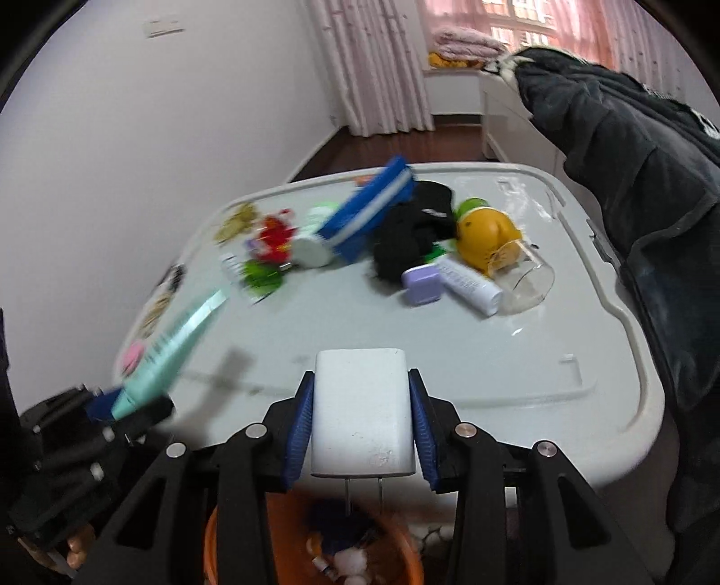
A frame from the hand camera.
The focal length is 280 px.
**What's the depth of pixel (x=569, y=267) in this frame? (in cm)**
22.5 cm

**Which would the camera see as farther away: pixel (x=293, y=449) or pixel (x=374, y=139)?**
pixel (x=374, y=139)

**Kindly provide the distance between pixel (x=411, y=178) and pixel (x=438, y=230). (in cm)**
6.7 cm

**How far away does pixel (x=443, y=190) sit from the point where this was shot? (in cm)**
30.8 cm

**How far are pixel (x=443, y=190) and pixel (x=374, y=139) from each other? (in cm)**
173.3 cm

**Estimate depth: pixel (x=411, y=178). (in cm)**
27.9 cm

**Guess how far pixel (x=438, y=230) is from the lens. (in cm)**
27.9 cm

